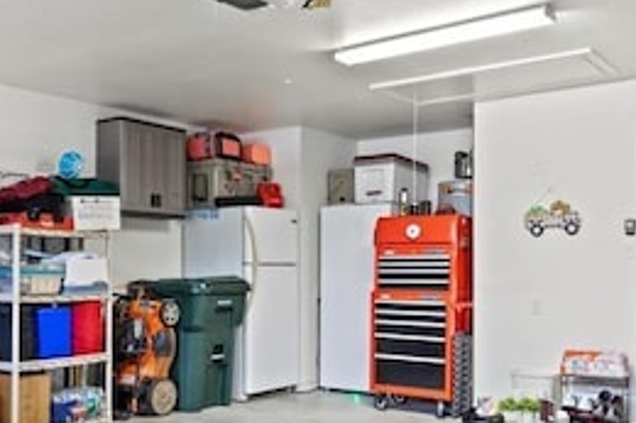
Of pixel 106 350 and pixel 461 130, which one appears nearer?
pixel 106 350

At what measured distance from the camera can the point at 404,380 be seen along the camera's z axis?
266 inches

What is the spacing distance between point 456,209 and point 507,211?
1.04 meters

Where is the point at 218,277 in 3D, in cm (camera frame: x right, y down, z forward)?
(-90, 59, 688)

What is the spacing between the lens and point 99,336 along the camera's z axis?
5.92 meters

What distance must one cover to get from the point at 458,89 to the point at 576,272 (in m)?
1.67

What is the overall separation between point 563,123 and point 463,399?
230 centimetres

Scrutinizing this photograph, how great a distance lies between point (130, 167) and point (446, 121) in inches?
119

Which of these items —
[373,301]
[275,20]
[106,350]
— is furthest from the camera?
[373,301]

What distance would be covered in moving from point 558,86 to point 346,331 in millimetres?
2832

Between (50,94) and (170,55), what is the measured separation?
5.18 feet

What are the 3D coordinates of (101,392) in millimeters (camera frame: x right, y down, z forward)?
(-1707, 1422, 5910)

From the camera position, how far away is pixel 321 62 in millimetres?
5503

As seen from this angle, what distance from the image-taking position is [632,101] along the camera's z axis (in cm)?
613

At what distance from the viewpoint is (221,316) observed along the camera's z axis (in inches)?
264

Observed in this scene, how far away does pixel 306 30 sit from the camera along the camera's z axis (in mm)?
4784

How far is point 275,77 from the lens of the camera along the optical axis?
19.2 ft

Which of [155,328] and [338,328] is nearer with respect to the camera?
[155,328]

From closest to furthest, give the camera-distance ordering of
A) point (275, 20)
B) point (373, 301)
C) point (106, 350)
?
point (275, 20) → point (106, 350) → point (373, 301)

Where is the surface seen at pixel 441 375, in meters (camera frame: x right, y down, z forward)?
(0.99, 1.37, 6.58)

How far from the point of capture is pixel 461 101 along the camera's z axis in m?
6.91

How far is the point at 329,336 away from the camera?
761 centimetres

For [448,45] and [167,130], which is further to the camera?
[167,130]
